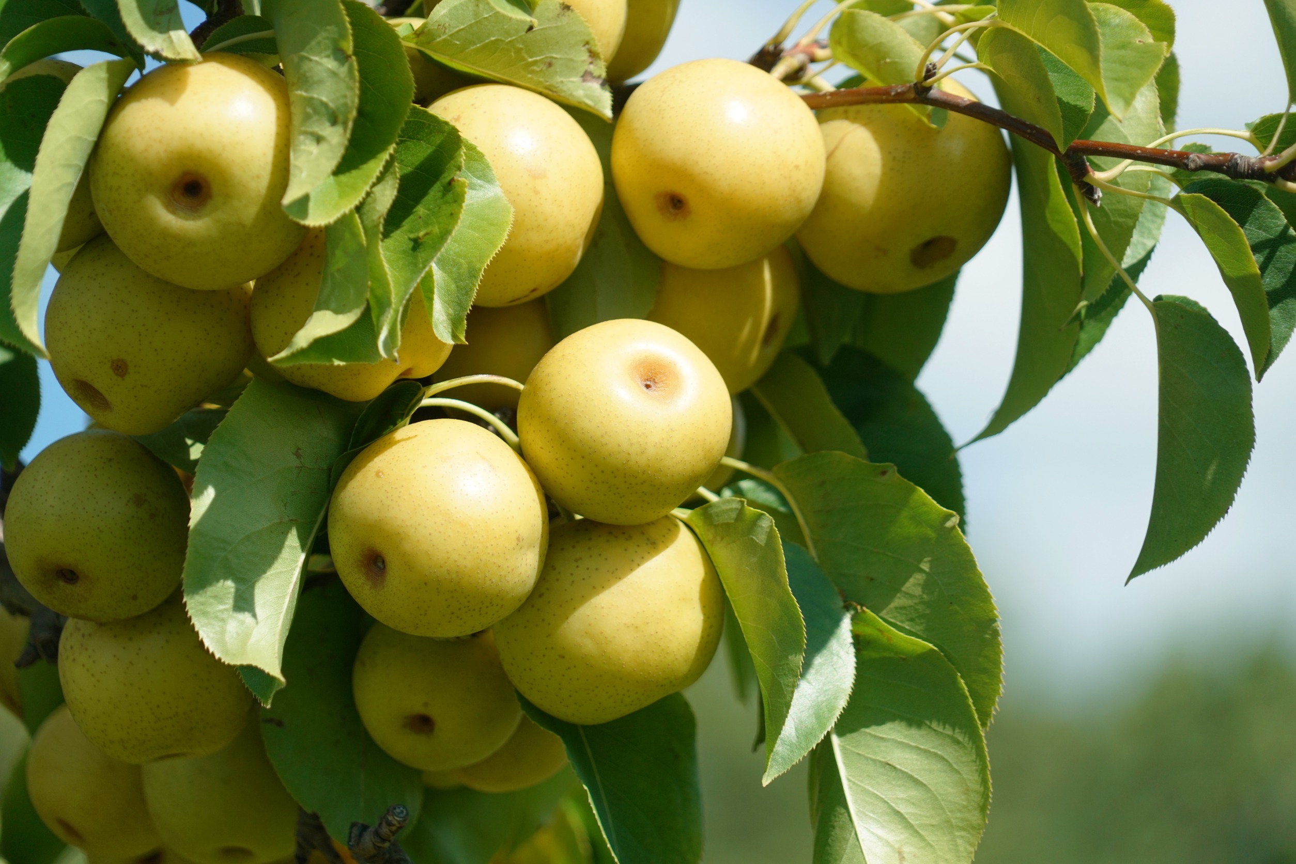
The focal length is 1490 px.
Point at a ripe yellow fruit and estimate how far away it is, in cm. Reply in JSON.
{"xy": [198, 172], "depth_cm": 40.9}
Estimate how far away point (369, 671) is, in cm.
50.2
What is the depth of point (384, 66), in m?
0.414
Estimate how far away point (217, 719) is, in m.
0.494
